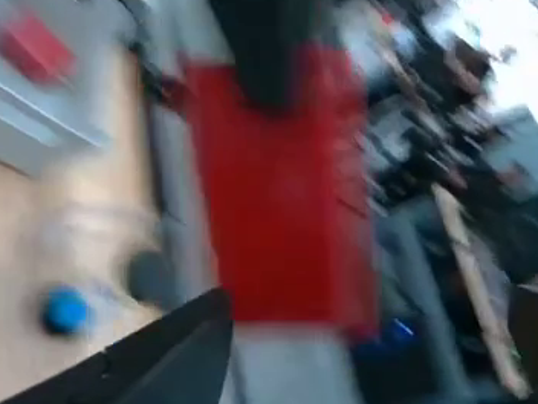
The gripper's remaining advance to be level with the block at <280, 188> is 0.8 cm.
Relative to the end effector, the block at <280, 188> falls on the left.
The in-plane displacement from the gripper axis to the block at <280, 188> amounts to 2.2 cm left and 2.5 cm up.
